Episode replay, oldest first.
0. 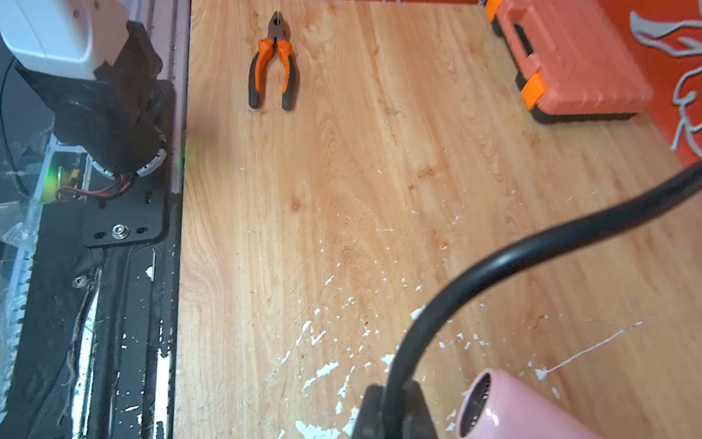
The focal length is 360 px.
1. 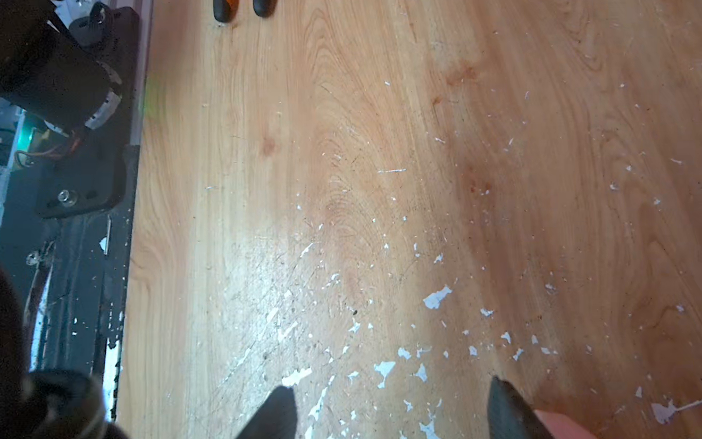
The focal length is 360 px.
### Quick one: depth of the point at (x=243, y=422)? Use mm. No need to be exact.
Around 250 mm

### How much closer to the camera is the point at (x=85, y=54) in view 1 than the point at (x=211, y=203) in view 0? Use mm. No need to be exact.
86 mm

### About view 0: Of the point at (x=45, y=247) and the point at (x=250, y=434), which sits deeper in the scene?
The point at (x=45, y=247)

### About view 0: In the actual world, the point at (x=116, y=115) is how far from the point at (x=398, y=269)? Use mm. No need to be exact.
Around 288 mm

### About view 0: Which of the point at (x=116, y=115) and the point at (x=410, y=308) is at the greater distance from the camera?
The point at (x=410, y=308)

